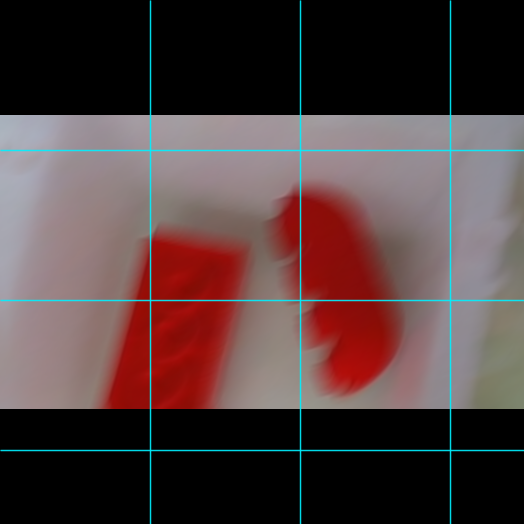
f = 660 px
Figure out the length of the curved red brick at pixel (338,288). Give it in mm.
61 mm.
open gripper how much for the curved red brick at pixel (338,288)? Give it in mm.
25 mm.
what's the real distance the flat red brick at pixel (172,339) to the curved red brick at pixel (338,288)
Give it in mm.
55 mm.
